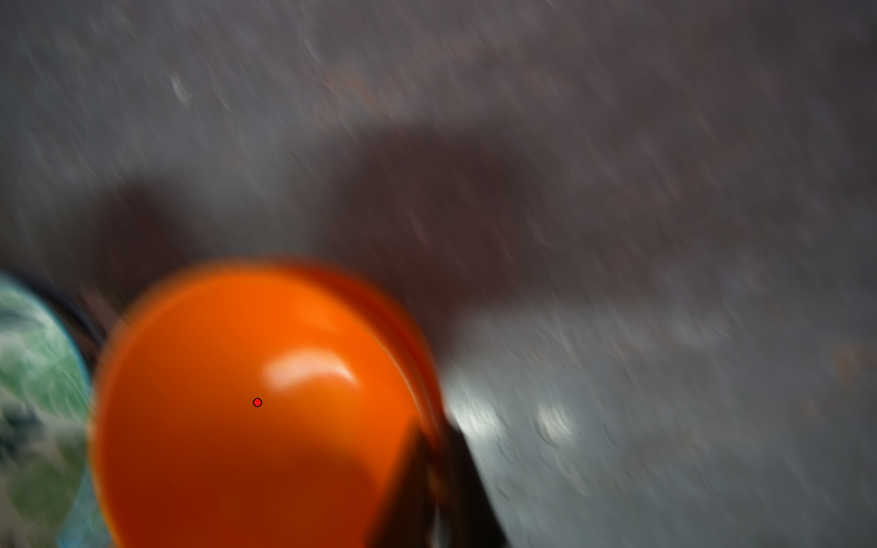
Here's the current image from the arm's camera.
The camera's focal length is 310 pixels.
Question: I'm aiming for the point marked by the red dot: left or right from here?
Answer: Looks like left.

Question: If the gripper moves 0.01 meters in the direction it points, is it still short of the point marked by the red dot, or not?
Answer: Yes.

